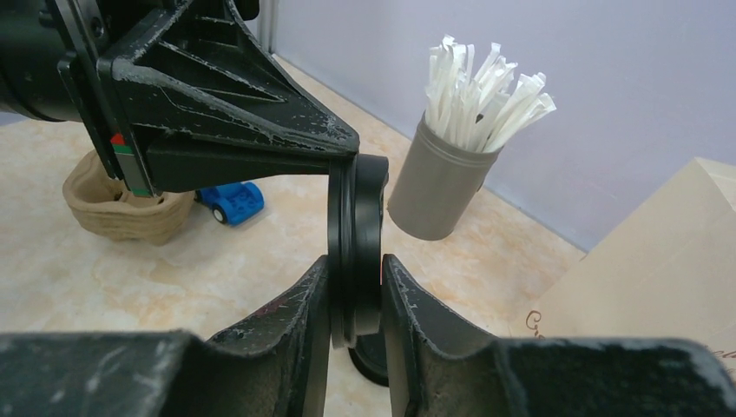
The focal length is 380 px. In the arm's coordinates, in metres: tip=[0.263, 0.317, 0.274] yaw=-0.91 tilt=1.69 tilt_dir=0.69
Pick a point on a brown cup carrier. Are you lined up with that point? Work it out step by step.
Brown cup carrier: at (121, 216)
Where the gripper would land if lowered straight down: (358, 262)
Offset right in the image ≈ -0.193 m
Offset up in the image ≈ 0.161 m
Image right, in the arm's axes = (cos(yaw), sin(yaw)) = (cos(-0.91), sin(-0.91)) = (0.614, -0.790)
Image up, in the arm's axes = (-sin(yaw), cos(yaw)) = (0.790, 0.614)
Move = offset right × image right + offset up × image up = -0.193 × (0.614, -0.790) + 0.161 × (0.790, 0.614) = (0.009, 0.251) m
Target = tip + move = (0.263, 0.317) + (0.009, 0.251) = (0.272, 0.568) m
Distance to move = √(0.009² + 0.251²) = 0.251 m
Lined up (within 0.02 m)? 0.251 ≥ 0.02, so no
